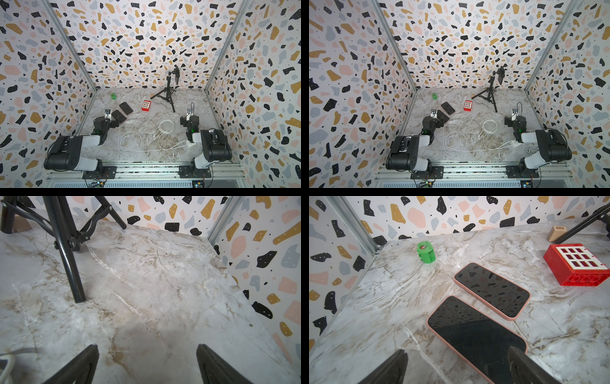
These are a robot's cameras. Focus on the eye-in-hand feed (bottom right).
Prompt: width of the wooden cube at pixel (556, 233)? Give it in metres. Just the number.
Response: 0.031

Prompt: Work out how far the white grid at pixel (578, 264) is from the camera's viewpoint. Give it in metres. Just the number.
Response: 0.204

